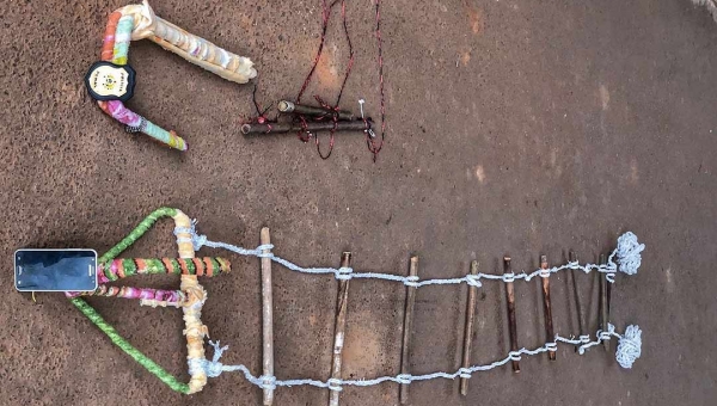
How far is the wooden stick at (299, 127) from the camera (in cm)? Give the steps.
Edge pixels: (240, 129), (373, 124)
Actual span parallel to the image plane ≈ 30.2 cm
Span in the image = √((373 − 240)² + (129 − 124)²) = 133 px
Focal length ≈ 770 px
Distance from the camera = focal length × actual span / span in the image = 770 × 30.2 / 133 = 174.8 cm
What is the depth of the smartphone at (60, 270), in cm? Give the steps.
Edge pixels: (13, 270), (97, 270)
Actual span parallel to the image plane ≈ 13.5 cm
Span in the image = 97 − 13 = 84 px
Distance from the camera = focal length × actual span / span in the image = 770 × 13.5 / 84 = 123.8 cm
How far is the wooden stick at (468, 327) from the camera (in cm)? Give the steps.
Edge pixels: (474, 260), (462, 395)
Actual span parallel to the image plane ≈ 37.6 cm
Span in the image = √((474 − 462)² + (395 − 260)²) = 136 px
Distance from the camera = focal length × actual span / span in the image = 770 × 37.6 / 136 = 212.9 cm
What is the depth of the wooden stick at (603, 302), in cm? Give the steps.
Edge pixels: (603, 254), (603, 347)
Actual span parallel to the image plane ≈ 32.1 cm
Span in the image = 347 − 254 = 93 px
Distance from the camera = focal length × actual span / span in the image = 770 × 32.1 / 93 = 265.8 cm
